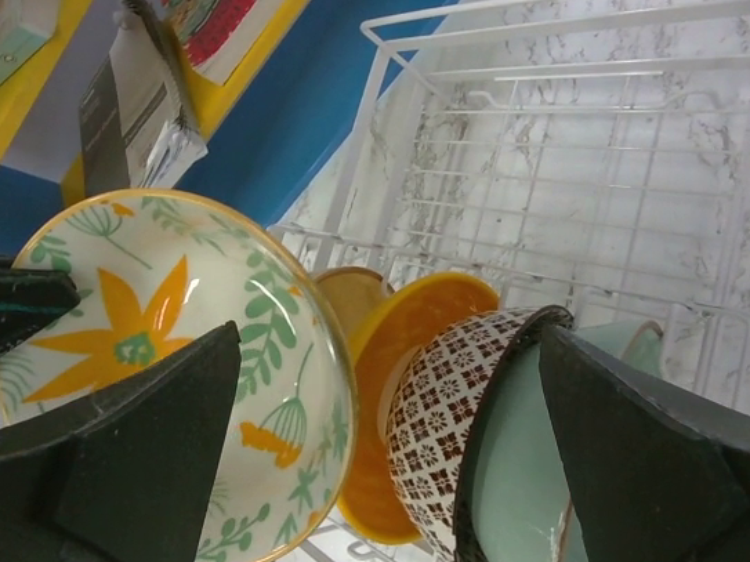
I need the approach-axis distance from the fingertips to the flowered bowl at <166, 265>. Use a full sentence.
The forward distance from the fingertips along the gripper's axis to the flowered bowl at <166, 265> is 3.9 cm.
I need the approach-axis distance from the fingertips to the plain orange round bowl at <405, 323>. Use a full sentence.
The forward distance from the fingertips along the gripper's axis to the plain orange round bowl at <405, 323> is 5.3 cm.
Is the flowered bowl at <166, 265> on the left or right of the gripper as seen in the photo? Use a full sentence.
With respect to the fingers, the flowered bowl at <166, 265> is located on the left.
